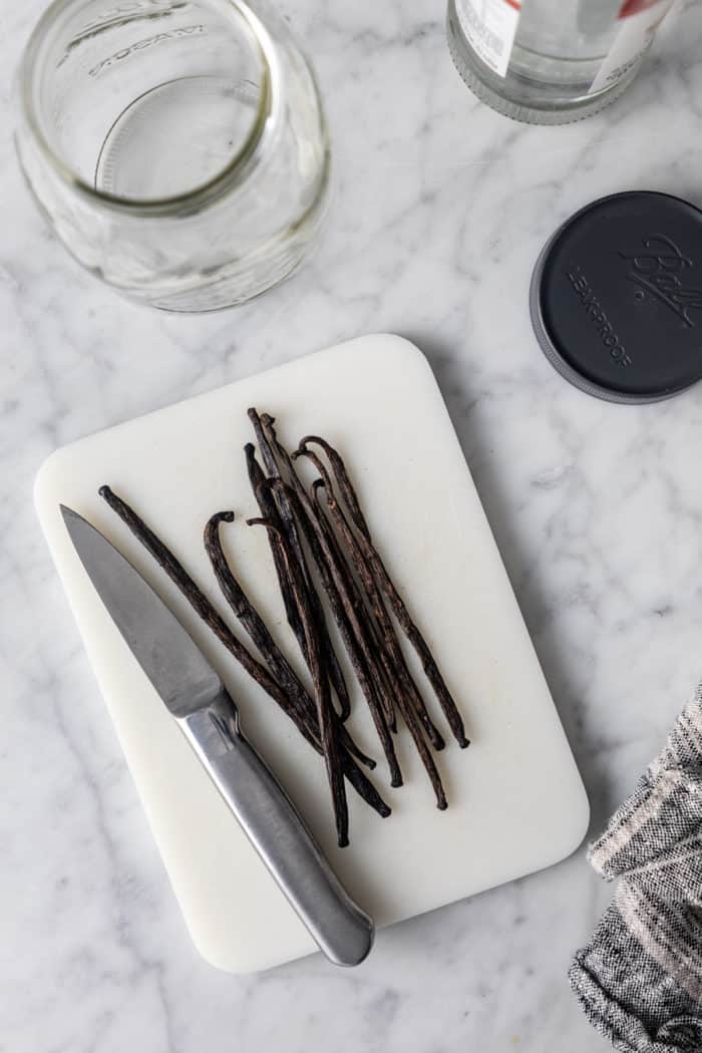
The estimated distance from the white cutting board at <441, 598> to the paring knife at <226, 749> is 10.4 centimeters.
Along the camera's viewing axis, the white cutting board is 59.5 centimeters out.
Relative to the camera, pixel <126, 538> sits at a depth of 59.6 centimeters.
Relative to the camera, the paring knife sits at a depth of 57.1 centimeters.
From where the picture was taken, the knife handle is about 57.1 centimeters away.
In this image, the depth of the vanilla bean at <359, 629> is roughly 58.1 centimeters.
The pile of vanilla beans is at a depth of 58.2 centimeters.
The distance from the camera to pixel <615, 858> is 58.1 centimeters.
